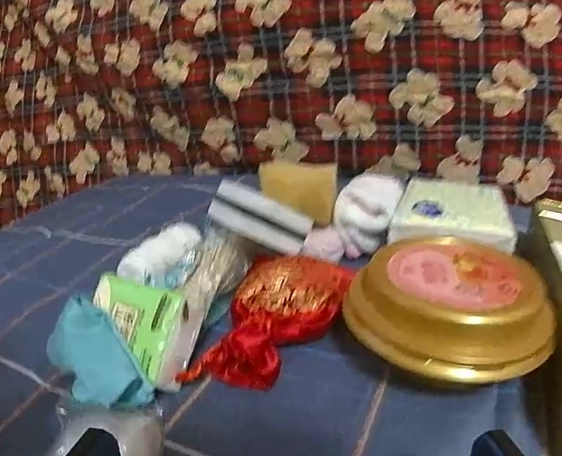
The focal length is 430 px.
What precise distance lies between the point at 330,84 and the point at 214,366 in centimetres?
41.5

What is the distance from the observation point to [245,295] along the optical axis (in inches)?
10.11

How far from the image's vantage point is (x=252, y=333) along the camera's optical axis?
233 mm

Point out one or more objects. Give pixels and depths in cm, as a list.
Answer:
- red pouch [283, 305]: 24.7 cm
- green tissue pack [149, 319]: 23.2 cm
- teal cloth [97, 353]: 20.0 cm
- pink lid [452, 312]: 18.2 cm
- yellow sponge [298, 184]: 34.8 cm
- red flowered cloth [359, 9]: 47.0 cm

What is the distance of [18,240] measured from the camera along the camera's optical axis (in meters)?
0.495

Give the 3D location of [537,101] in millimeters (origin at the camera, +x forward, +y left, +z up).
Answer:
(446, -313, 174)

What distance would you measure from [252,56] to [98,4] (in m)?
0.300

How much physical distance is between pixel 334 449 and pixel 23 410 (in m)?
0.200

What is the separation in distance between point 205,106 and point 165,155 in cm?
13.5

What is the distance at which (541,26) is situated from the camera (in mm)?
400

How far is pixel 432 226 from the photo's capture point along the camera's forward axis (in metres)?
0.310

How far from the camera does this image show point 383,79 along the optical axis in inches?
19.90

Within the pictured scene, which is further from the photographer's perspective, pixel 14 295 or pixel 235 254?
pixel 14 295

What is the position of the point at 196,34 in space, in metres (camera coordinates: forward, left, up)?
(0.557, 0.120, 0.282)

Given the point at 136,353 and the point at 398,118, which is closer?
the point at 136,353

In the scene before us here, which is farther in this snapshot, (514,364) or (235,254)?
(235,254)

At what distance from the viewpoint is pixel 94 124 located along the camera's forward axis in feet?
2.418

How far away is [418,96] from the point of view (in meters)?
0.500
